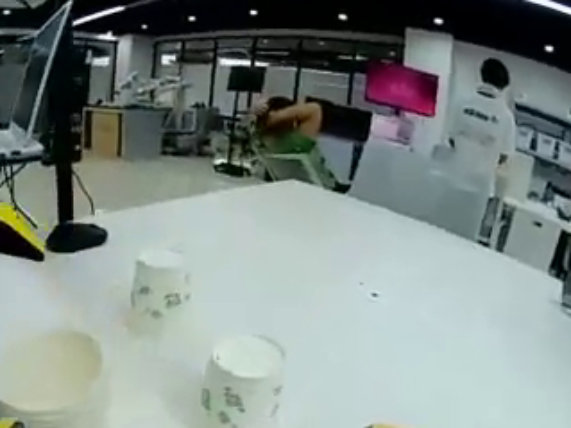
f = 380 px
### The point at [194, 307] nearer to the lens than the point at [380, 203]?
Yes

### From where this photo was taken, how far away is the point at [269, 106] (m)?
2.01

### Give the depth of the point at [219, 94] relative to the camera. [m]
5.47

